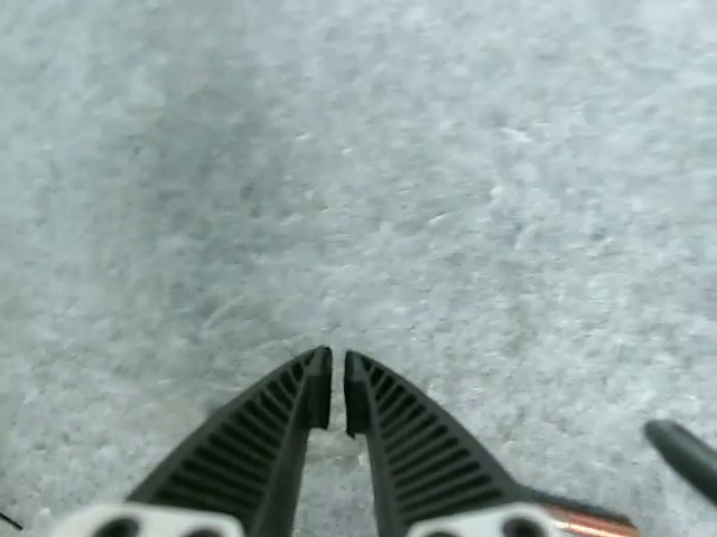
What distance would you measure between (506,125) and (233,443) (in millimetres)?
188

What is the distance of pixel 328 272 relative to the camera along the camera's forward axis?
0.785ft

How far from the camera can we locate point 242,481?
0.083 meters

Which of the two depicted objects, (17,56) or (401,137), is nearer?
(401,137)

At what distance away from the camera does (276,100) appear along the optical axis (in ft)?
0.817

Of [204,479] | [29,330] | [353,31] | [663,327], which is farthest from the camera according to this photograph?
[29,330]

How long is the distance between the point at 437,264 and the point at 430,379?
52mm

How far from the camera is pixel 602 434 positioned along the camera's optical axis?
0.700 feet

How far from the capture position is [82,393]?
26.0cm

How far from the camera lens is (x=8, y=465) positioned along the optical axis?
267 millimetres

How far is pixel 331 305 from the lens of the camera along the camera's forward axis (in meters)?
0.238

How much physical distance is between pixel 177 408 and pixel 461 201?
17.0 cm

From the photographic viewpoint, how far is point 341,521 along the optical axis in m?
0.232

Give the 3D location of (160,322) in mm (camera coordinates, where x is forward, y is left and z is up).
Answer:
(254, 106, -27)

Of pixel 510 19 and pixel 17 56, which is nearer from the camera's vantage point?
pixel 510 19

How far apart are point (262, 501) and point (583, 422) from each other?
17.4 centimetres

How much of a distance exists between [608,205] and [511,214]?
4.0cm

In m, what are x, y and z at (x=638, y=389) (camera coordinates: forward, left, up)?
(0.212, -0.111, -0.051)

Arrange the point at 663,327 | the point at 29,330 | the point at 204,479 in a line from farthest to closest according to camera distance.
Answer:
1. the point at 29,330
2. the point at 663,327
3. the point at 204,479

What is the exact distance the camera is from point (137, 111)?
0.263 m

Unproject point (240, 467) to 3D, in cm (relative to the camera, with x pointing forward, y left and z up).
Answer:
(8.6, 2.2, -3.4)

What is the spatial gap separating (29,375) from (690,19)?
36.0cm

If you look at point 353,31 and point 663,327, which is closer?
point 663,327
